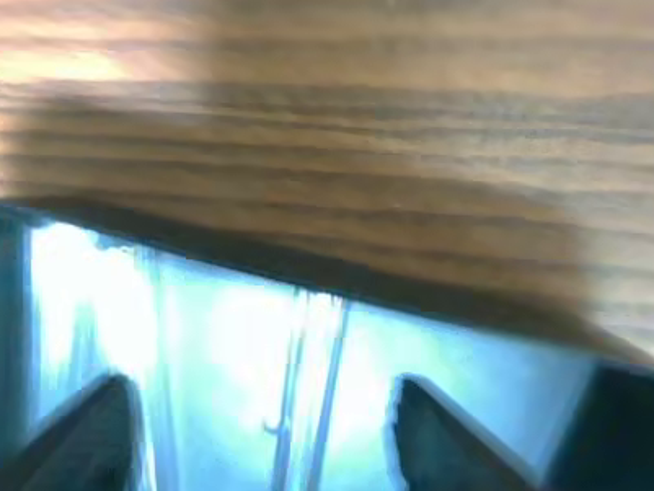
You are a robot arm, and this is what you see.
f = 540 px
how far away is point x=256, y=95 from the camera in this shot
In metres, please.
0.142 metres
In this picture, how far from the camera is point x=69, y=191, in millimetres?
151 millimetres
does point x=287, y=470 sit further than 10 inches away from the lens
No
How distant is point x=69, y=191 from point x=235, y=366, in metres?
0.072 metres
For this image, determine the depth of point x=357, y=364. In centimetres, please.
15.9 centimetres
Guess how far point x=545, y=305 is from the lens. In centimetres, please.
15.7 centimetres
